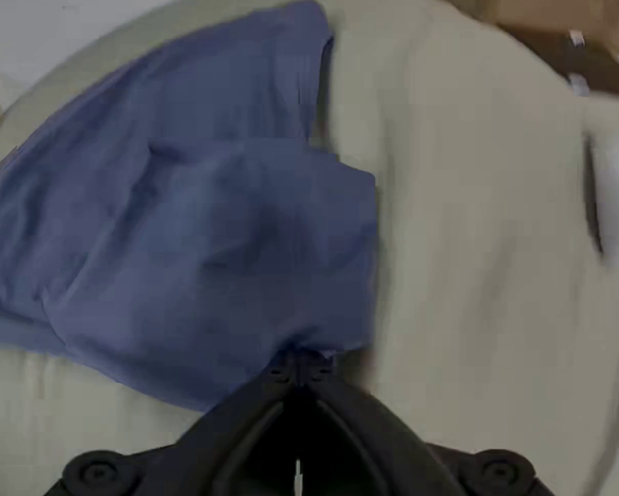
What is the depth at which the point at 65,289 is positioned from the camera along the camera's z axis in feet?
0.512

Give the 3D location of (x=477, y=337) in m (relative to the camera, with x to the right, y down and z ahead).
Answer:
(0.078, 0.042, 0.117)

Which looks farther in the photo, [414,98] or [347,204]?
[414,98]

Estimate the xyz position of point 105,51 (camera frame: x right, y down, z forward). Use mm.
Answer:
(-434, -418, 422)

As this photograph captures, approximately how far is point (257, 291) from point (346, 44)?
0.251 meters

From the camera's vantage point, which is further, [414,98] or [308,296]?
[414,98]

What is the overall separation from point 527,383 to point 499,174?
12.1 cm

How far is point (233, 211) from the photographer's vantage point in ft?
0.506

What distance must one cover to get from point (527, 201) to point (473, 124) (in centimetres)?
6.8

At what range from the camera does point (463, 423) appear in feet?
0.333

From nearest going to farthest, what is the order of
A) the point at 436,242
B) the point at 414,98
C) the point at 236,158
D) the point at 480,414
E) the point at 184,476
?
the point at 184,476 < the point at 480,414 < the point at 436,242 < the point at 236,158 < the point at 414,98

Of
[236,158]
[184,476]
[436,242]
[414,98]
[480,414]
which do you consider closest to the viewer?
[184,476]

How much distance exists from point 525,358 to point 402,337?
0.212 feet

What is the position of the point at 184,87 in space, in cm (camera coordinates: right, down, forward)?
(-11.7, -15.1, 23.0)

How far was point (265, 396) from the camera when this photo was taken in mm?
80

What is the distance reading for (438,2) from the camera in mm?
288

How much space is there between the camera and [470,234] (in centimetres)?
13.9

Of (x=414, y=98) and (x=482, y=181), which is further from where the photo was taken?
(x=414, y=98)

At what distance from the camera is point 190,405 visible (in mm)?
125

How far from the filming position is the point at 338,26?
0.263m

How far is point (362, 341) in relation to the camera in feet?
0.406

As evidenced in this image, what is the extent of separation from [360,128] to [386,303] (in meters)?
0.117

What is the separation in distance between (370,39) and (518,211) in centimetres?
22.1
